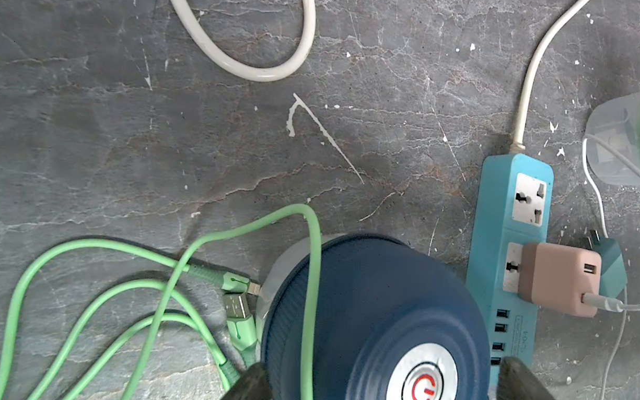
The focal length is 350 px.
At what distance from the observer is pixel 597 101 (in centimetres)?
31.2

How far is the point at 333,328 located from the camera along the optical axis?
0.115 meters

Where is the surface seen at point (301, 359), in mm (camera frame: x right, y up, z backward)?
(-5, -47, -115)

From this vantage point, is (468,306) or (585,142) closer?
(468,306)

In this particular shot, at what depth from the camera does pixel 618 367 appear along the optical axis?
321 mm

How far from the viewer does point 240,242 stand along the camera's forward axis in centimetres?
21.1

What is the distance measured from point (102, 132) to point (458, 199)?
22.2 centimetres

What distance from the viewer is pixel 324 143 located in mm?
225

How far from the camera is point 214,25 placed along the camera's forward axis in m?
0.206

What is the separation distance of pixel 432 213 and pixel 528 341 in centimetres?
11.5

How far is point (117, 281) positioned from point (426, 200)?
0.610 ft

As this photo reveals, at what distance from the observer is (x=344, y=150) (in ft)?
0.751

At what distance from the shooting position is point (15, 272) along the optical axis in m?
0.184

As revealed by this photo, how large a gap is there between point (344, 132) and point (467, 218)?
0.388 feet

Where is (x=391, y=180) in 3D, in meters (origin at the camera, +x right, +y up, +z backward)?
(0.051, 0.013, -0.239)

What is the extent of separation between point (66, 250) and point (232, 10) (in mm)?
141

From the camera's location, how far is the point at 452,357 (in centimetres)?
12.0

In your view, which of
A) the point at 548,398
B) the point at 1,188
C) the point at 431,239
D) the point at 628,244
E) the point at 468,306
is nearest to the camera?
the point at 548,398

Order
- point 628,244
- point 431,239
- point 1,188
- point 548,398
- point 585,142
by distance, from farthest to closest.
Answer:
point 628,244 → point 585,142 → point 431,239 → point 1,188 → point 548,398

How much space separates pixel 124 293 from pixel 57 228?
40 millimetres

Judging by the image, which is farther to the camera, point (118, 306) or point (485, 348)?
point (118, 306)

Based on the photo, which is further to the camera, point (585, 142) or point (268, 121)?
point (585, 142)

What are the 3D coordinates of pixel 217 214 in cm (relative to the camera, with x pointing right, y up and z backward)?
(-5.4, -0.7, -20.7)
